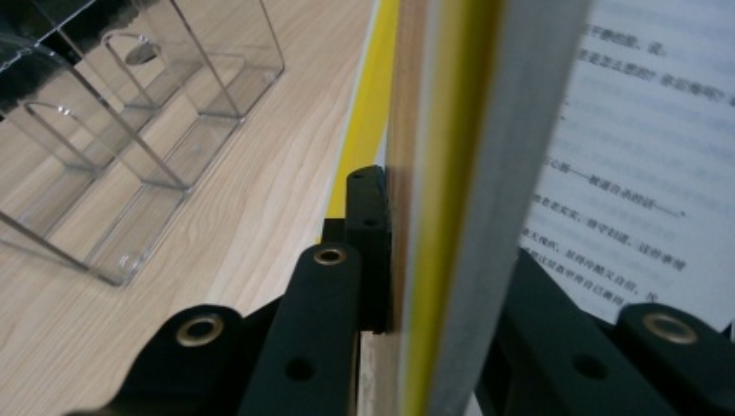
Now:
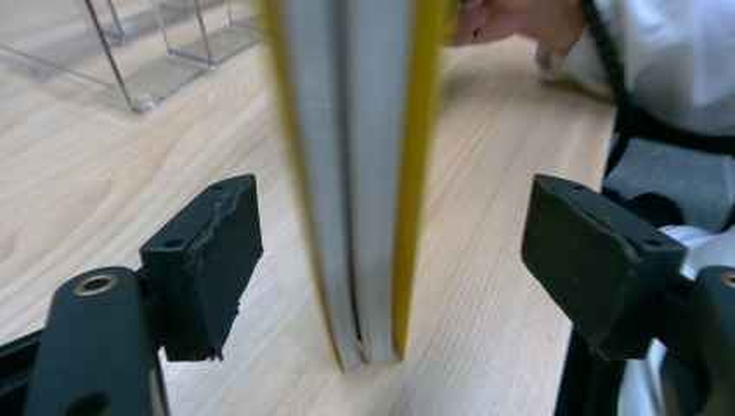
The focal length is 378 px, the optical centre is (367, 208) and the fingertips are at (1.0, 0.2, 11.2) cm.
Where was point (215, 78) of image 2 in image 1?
[194, 204]
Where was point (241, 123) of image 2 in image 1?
[229, 269]
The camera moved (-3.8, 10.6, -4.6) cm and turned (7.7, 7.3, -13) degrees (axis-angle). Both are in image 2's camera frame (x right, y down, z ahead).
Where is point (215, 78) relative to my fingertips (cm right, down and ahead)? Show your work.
Same point in image 1: (194, 204)
Lens distortion: small
Corrected for the turn = (194, 204) rotated by (-7.7, -7.3, 13) degrees = (132, 209)
Disparity in y = 209 − 78 = 131 px
Pixels from centre = 209 − 208 = 1 px
Depth = (focal length × move down − pixels from centre × move ahead) / disparity = (378 × 10.6 − 1 × (-4.6)) / 131 = (4006.8 − (-4.6)) / 131 = 4011.4 / 131 = 30.6 cm
Right of the camera = (x − centre x) × depth / focal length = (215 − 367) × 30.6 / 378 = -12.3 cm
Down from the camera = (y − centre y) × depth / focal length = (78 − 208) × 30.6 / 378 = -10.5 cm
Offset = (right, down, depth) − fingertips = (-12.3, -10.5, 30.6) − (1.0, 0.2, 11.2) = (-13.3, -10.7, 19.4) cm
Between the fingers? no
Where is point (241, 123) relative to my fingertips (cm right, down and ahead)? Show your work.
Same point in image 1: (229, 269)
Lens distortion: small
Corrected for the turn = (229, 269) rotated by (-7.7, -7.3, 13) degrees = (150, 286)
Disparity in y = 286 − 123 = 163 px
Pixels from centre = 286 − 208 = 78 px
Depth = (focal length × move down − pixels from centre × move ahead) / disparity = (378 × 10.6 − 78 × (-4.6)) / 163 = (4006.8 − (-358.8)) / 163 = 4365.6 / 163 = 26.8 cm
Right of the camera = (x − centre x) × depth / focal length = (241 − 367) × 26.8 / 378 = -8.9 cm
Down from the camera = (y − centre y) × depth / focal length = (123 − 208) × 26.8 / 378 = -6.0 cm
Offset = (right, down, depth) − fingertips = (-8.9, -6.0, 26.8) − (1.0, 0.2, 11.2) = (-9.9, -6.2, 15.6) cm
Between the fingers? no
